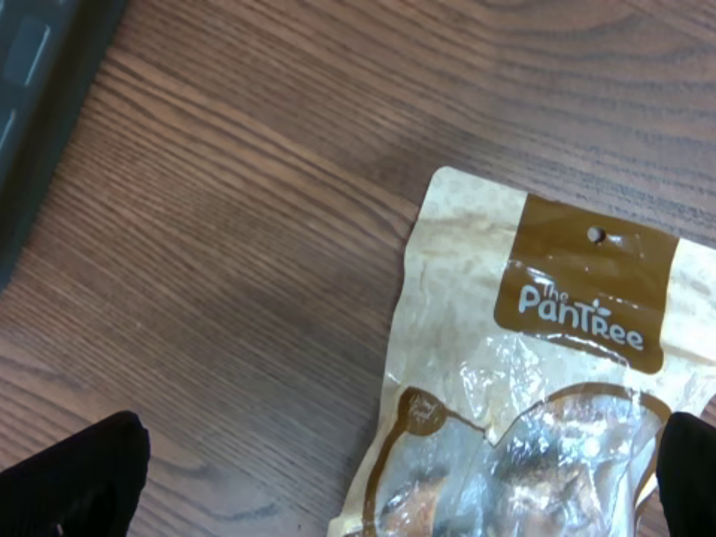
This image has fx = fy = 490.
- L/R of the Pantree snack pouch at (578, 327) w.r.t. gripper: right
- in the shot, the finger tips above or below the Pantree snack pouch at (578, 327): below
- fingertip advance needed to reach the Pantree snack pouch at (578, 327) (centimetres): 9.7
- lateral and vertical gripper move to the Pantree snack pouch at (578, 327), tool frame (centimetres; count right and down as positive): 7.5, 3.6
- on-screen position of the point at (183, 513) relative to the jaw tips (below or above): below
